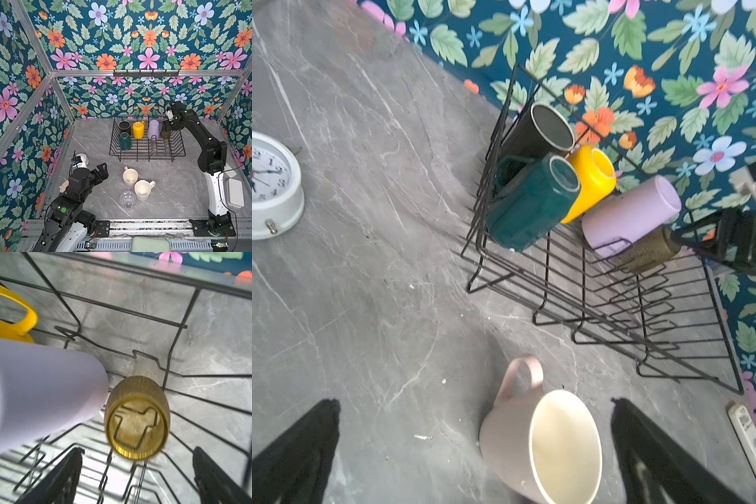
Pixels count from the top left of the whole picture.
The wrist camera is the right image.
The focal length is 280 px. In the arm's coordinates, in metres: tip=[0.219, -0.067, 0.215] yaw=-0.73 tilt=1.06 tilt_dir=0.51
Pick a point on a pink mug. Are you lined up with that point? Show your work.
Pink mug: at (539, 440)
Where the gripper would land if lowered straight down: (356, 423)
Error right in the picture ≈ 0.178 m
Error up in the picture ≈ -0.017 m
Picture right, in the arm's axes = (cos(yaw), sin(yaw)) = (cos(-0.73), sin(-0.73)) = (0.745, -0.667)
Picture up, in the arm's axes = (-sin(yaw), cos(yaw)) = (0.667, 0.745)
Move = error right × picture right + error up × picture up = 0.178 × (0.745, -0.667) + (-0.017) × (0.667, 0.745) = (0.121, -0.131) m
Target = tip + move = (0.219, -0.067) + (0.121, -0.131) = (0.340, -0.198) m
Length of the move = √(0.121² + (-0.131)²) = 0.178 m
Lined up (within 0.02 m)? 0.178 ≥ 0.02, so no
